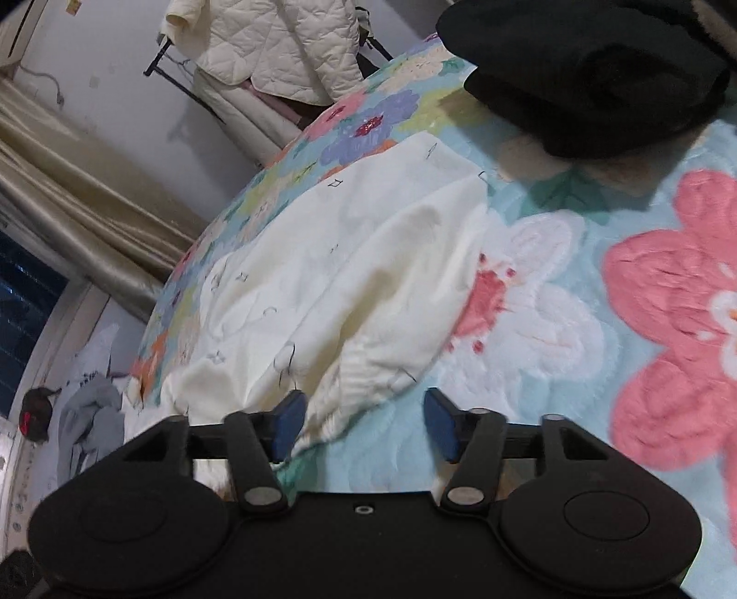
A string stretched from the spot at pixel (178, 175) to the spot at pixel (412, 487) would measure one hundred fifty-eight centimetres.
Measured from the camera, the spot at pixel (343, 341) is sixteen centimetres away.
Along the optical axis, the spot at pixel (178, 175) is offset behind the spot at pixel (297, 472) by one hundred seven centimetres.
